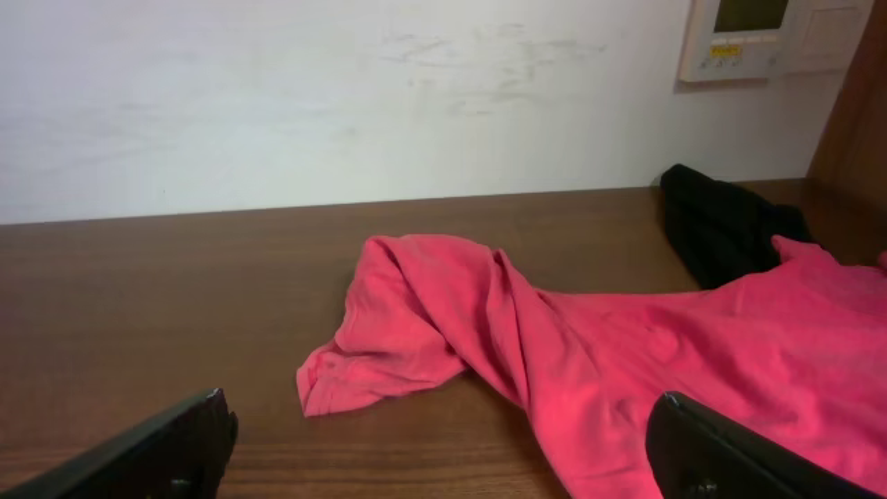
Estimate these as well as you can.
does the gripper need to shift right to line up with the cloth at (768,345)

Yes

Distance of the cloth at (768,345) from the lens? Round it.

0.30 meters

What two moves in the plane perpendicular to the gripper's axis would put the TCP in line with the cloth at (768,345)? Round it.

0.22 meters to the right; 0.11 meters down

